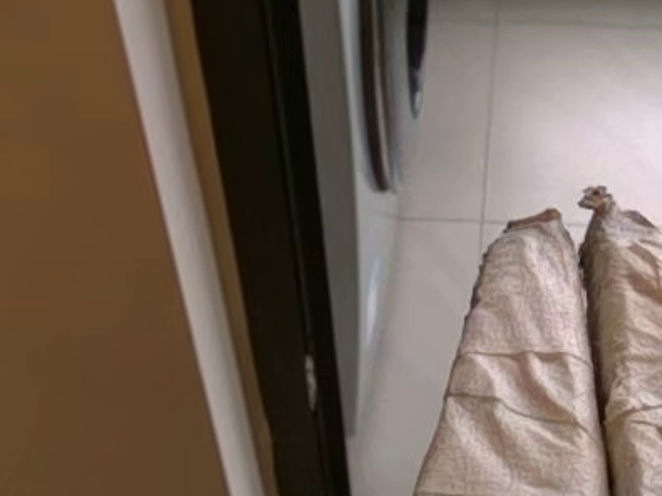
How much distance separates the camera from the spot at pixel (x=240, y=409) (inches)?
27.0 inches
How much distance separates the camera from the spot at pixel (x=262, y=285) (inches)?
25.5 inches
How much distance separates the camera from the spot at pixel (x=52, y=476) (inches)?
26.0 inches
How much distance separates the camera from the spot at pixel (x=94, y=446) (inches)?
25.0 inches
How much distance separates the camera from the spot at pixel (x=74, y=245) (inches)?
21.2 inches
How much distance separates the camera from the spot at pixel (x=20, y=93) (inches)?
19.1 inches
